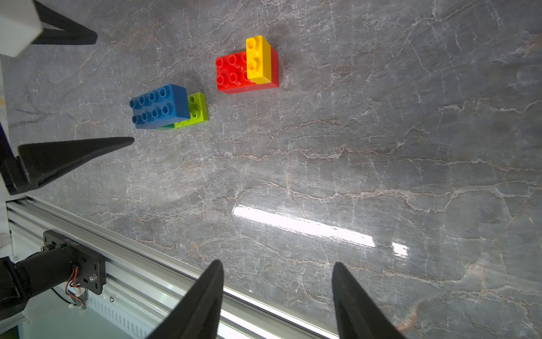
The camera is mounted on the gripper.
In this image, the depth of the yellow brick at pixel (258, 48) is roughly 16.3 cm.
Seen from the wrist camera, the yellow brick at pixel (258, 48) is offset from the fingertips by 1.6 cm left.
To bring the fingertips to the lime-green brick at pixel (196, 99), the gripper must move 9.4 cm left, 5.1 cm up and 17.0 cm forward.
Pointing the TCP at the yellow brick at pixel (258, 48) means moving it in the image up.
